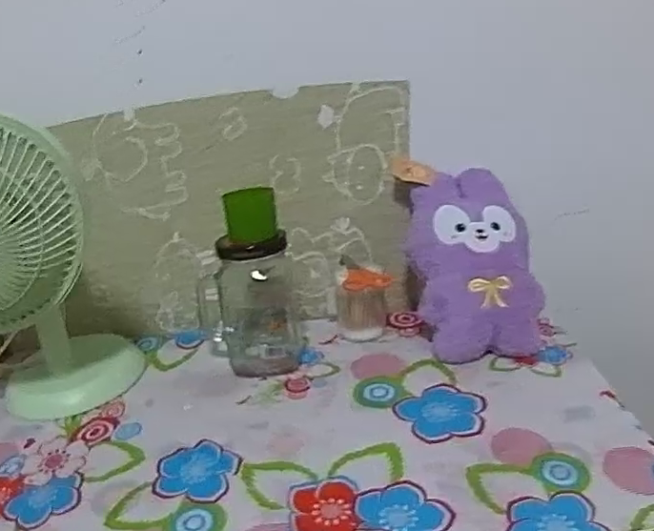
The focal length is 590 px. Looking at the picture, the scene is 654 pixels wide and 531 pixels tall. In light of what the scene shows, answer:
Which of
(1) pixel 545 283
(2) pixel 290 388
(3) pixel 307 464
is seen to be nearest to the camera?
(3) pixel 307 464

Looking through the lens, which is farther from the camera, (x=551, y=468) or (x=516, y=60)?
(x=516, y=60)

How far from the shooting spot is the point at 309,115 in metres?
0.661

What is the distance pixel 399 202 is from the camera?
27.37 inches

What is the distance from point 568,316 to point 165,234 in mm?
532

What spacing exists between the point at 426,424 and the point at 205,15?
49.5 centimetres

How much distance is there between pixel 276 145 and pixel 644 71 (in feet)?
1.547

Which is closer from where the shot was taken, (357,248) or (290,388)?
(290,388)

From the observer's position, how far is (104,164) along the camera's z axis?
2.175 feet

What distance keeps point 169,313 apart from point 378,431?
35.1 cm

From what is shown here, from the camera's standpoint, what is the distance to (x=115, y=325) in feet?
2.373

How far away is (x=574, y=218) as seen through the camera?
2.315 feet

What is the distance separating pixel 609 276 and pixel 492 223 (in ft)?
0.788

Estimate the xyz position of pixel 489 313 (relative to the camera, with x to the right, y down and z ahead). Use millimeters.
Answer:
(164, 45, 577)

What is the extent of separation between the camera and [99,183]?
669mm

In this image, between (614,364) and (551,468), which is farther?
(614,364)

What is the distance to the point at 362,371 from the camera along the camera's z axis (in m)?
0.587

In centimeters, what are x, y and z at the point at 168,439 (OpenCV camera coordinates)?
(-14.5, 15.3, 50.1)

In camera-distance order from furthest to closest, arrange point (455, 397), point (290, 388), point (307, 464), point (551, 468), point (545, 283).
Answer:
point (545, 283) → point (290, 388) → point (455, 397) → point (307, 464) → point (551, 468)

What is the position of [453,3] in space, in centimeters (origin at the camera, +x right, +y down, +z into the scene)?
(14.1, -30.9, 62.3)

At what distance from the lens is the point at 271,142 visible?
2.194ft

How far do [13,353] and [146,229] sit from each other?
0.261m

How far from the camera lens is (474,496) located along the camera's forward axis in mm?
394
